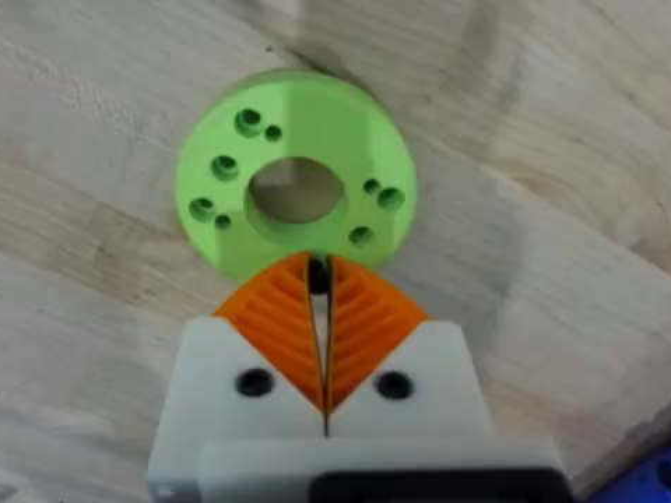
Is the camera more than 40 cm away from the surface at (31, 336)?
nope

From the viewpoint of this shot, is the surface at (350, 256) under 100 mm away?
nope

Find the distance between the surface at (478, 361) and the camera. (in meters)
I'd say 0.265 m.

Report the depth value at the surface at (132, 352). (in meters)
The surface at (132, 352) sits about 0.250 m away.

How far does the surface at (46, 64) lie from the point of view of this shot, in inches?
Approximately 6.8 in.

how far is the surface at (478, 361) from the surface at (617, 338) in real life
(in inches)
About 2.7 in.

